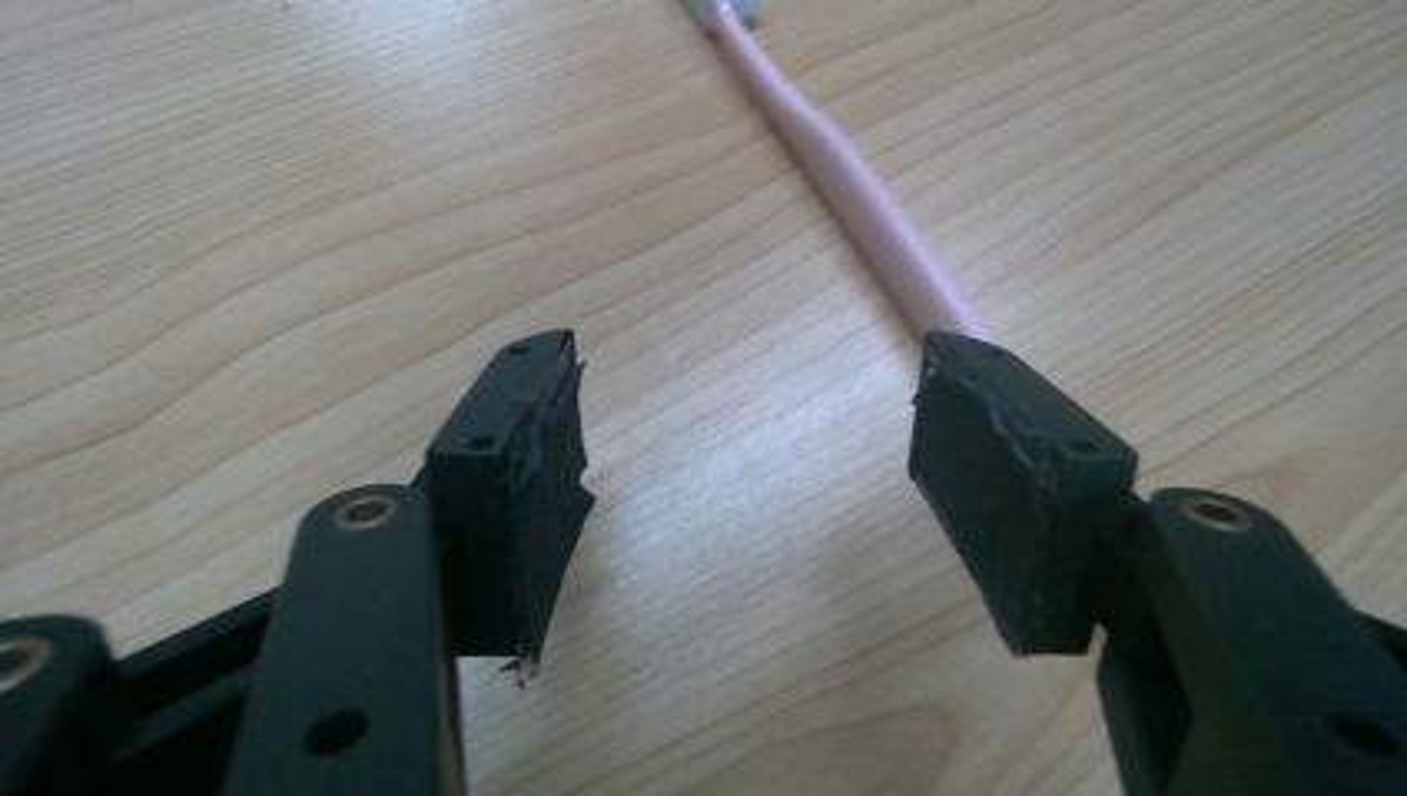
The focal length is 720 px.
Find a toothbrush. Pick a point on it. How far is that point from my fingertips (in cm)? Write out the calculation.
Where the fingertips would meet: at (768, 411), depth ~ 11.2 cm
Toothbrush: at (867, 207), depth ~ 15.4 cm
Ahead = object depth - fingertip depth = 15.4 - 11.2 = 4.2 cm
Right of the fingertips ~ 2.5 cm
Down from the fingertips ~ -4.3 cm
Total distance = sqrt(ahead**2 + right**2 + down**2) = sqrt(4.2**2 + 2.5**2 + (-4.3)**2) = 6.5 cm
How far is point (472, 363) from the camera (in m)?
0.136
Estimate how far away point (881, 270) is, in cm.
15.0
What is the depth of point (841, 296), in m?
0.147
